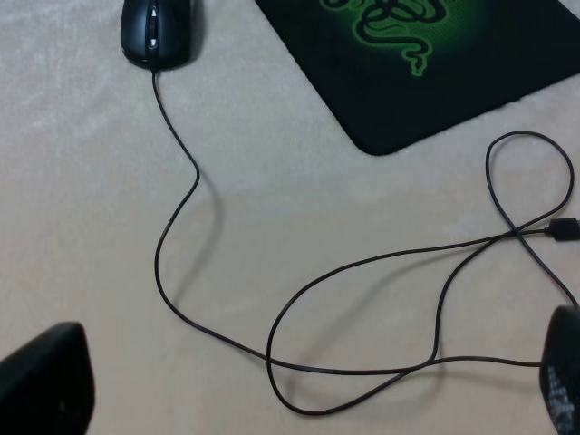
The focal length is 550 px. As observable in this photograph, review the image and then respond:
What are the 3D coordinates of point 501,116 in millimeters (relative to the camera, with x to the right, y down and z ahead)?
(167, -77, 437)

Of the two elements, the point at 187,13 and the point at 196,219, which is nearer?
the point at 196,219

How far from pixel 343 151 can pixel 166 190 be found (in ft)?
0.45

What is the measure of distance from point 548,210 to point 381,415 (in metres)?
0.19

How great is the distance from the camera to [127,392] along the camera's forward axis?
0.33 metres

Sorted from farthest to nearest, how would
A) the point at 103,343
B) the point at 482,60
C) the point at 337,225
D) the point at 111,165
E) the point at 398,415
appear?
the point at 482,60
the point at 111,165
the point at 337,225
the point at 103,343
the point at 398,415

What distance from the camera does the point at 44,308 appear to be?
0.36 meters

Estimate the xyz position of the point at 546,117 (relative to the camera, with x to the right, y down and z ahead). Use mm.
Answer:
(201, -76, 437)

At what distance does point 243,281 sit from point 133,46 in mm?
227

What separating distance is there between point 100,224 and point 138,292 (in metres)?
0.06

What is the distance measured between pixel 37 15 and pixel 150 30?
124 millimetres

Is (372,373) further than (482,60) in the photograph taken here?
No

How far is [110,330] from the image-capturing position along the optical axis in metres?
0.35

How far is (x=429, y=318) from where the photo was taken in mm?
351

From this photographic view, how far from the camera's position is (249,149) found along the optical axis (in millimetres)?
421

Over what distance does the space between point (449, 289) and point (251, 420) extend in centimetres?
15.1

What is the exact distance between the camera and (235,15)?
499mm

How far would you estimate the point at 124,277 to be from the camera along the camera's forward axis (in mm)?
366

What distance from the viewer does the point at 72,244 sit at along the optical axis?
380 mm

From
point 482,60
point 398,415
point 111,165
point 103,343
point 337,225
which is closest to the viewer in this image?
point 398,415

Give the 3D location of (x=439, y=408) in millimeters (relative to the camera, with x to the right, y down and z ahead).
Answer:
(88, 113, 323)

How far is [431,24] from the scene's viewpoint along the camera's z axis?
0.49 m

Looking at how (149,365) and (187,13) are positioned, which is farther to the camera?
(187,13)
